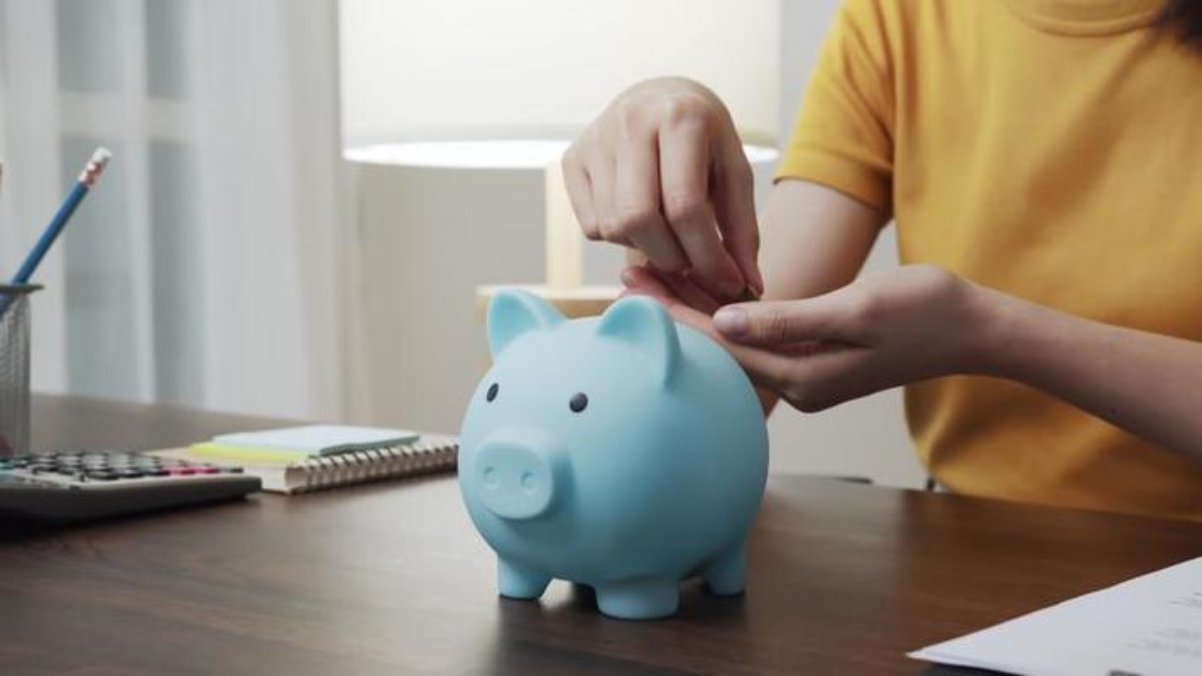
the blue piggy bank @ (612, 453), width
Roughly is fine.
124 millimeters
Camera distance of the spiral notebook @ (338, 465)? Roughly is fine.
1123 millimeters
